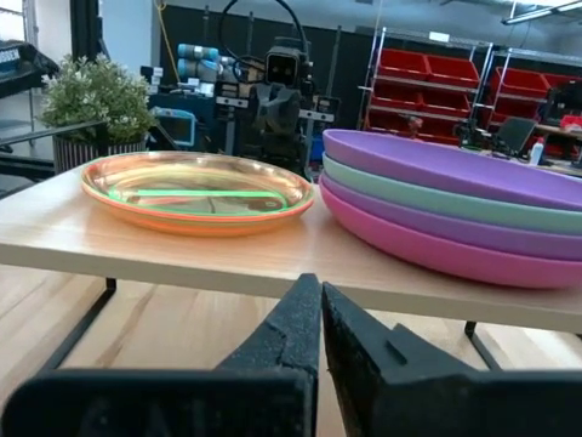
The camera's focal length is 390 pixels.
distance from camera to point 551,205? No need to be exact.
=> The camera is 0.17 meters from point 551,205.
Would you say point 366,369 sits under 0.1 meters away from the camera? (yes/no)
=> Yes
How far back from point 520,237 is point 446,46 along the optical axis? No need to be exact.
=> I'd say 3.75 meters.
